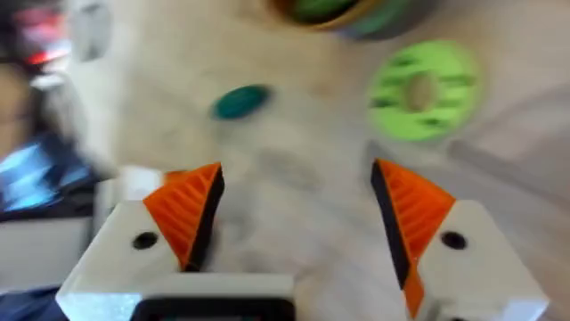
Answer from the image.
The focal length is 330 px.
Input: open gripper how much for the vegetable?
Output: 3.8 centimetres.
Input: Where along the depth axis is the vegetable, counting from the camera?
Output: 41.5 centimetres.
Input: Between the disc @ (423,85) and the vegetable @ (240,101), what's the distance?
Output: 21.8 centimetres.
